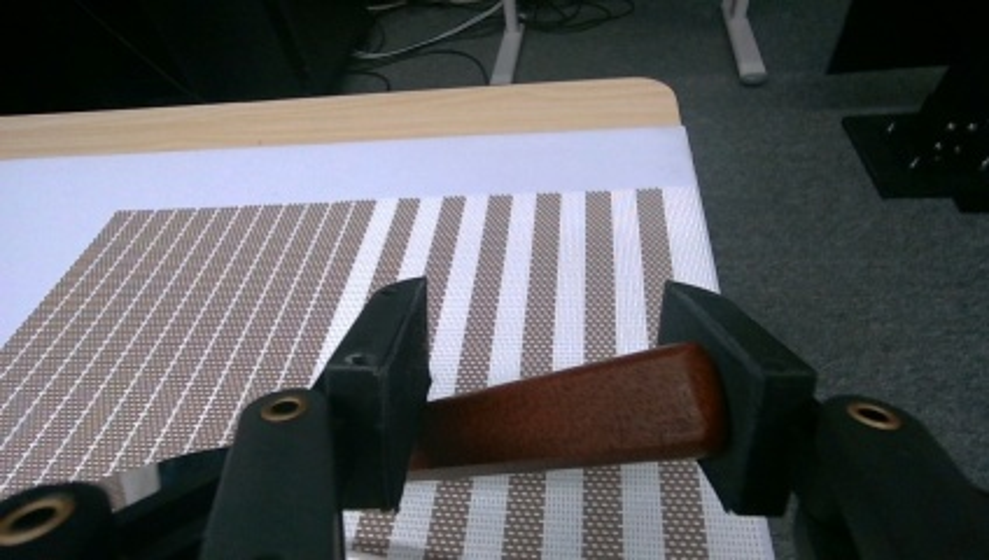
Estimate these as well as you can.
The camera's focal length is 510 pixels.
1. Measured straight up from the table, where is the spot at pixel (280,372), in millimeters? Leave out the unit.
0
